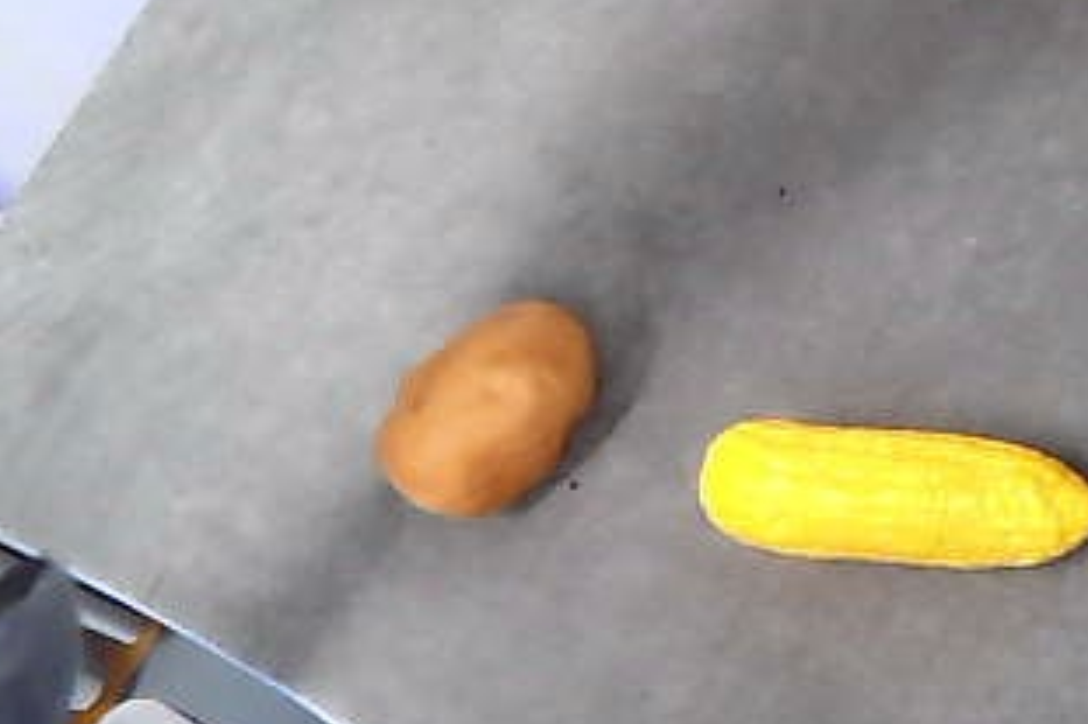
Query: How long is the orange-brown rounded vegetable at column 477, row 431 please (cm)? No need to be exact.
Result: about 9 cm
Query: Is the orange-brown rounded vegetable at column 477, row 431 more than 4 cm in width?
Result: yes
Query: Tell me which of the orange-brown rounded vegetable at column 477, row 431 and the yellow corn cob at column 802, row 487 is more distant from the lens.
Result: the orange-brown rounded vegetable
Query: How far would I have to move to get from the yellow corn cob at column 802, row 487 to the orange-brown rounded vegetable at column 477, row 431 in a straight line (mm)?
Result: about 138 mm
